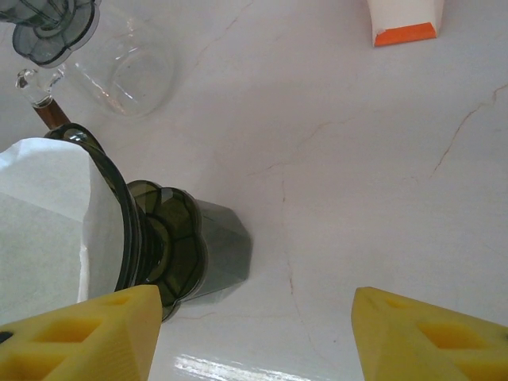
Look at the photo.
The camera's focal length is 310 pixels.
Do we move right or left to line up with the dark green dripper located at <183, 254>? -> Should be left.
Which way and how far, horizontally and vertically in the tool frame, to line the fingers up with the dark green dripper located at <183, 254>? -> Shift 4.6 centimetres to the left and 5.3 centimetres down.
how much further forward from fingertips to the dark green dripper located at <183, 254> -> Roughly 8.9 centimetres.
